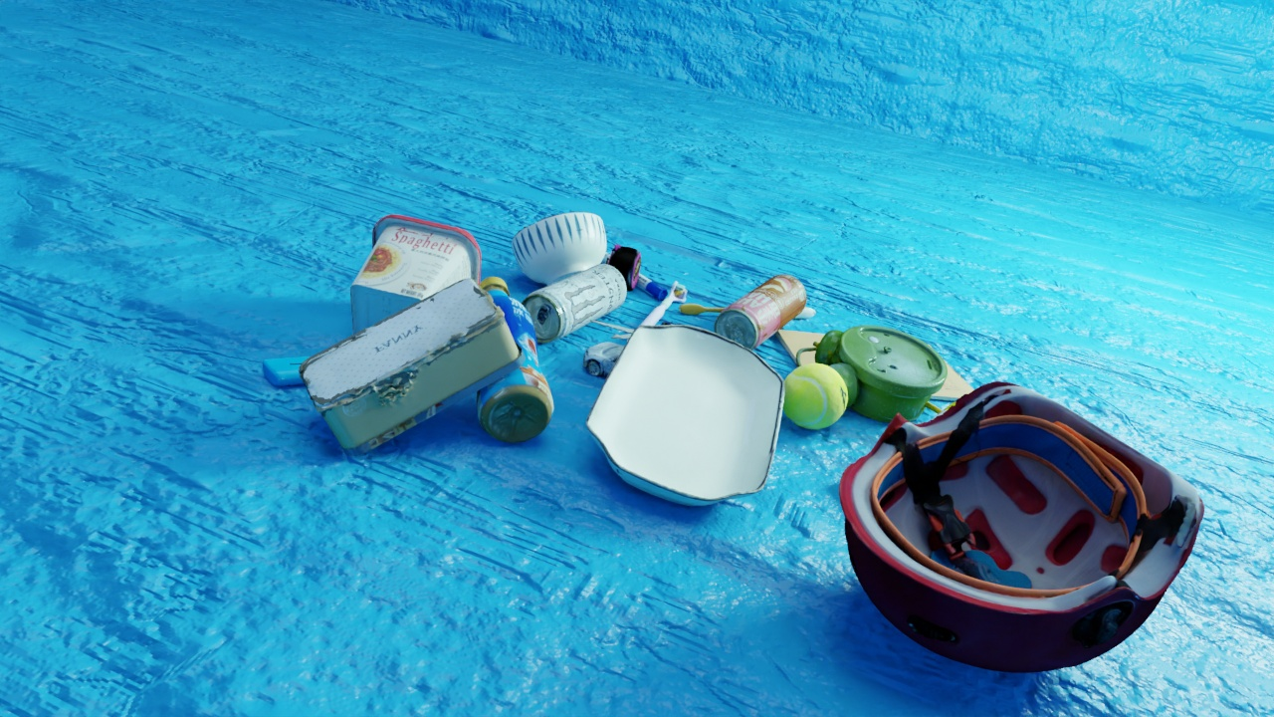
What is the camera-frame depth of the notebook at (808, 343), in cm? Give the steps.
Edges: (779, 341), (973, 388)
Actual size across the line of sight ~ 23.6 cm
Apparent size = sqrt((973 - 779)**2 + (388 - 341)**2) = 200 px
Focal length ~ 910 px
Depth = focal length * actual size / apparent size = 910 * 23.6 / 200 = 107.4 cm
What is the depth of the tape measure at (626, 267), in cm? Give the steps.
Edges: (628, 246), (628, 290)
Actual size across the line of sight ~ 5.6 cm
Apparent size = 290 - 246 = 44 px
Depth = focal length * actual size / apparent size = 910 * 5.6 / 44 = 115.8 cm
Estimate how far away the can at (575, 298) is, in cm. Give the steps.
Edges: (532, 320), (625, 281)
Actual size across the line of sight ~ 11.4 cm
Apparent size = sqrt((625 - 532)**2 + (320 - 281)**2) = 101 px
Depth = focal length * actual size / apparent size = 910 * 11.4 / 101 = 102.7 cm
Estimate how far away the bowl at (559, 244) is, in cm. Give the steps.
Edges: (517, 261), (604, 226)
Actual size across the line of sight ~ 11.6 cm
Apparent size = sqrt((604 - 517)**2 + (261 - 226)**2) = 94 px
Depth = focal length * actual size / apparent size = 910 * 11.6 / 94 = 112.3 cm
